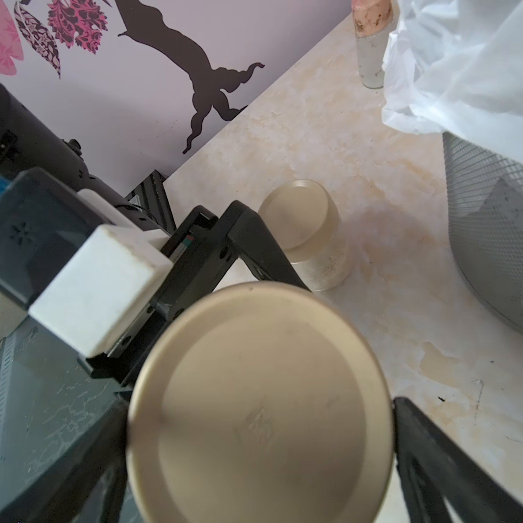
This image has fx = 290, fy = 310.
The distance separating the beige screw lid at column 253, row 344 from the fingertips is two centimetres.
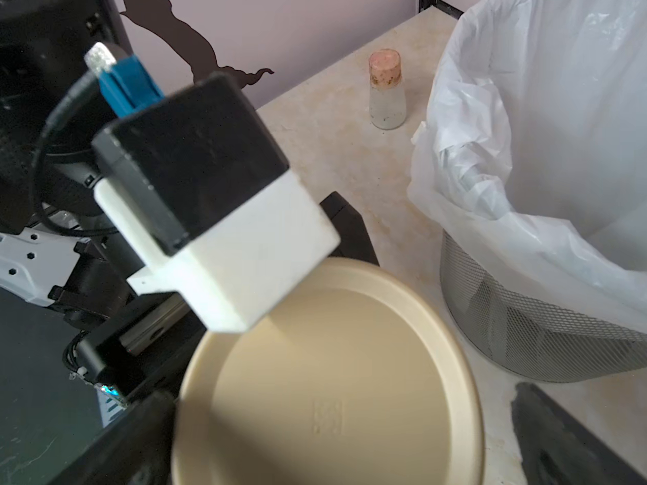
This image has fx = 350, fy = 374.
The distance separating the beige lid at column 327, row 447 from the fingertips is one centimetre.
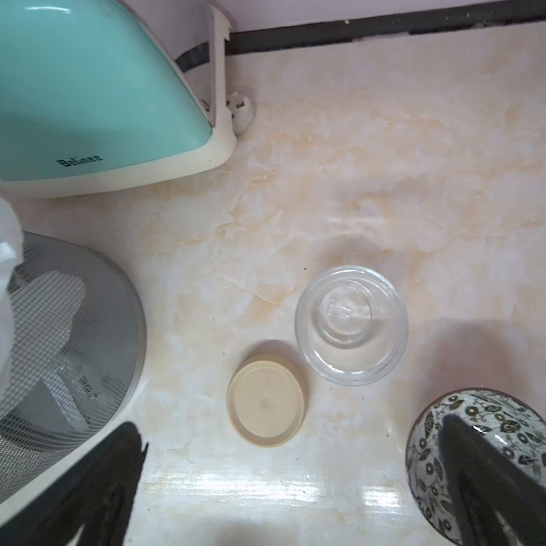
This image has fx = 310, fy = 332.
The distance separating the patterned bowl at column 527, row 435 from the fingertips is twenty-eight centimetres.
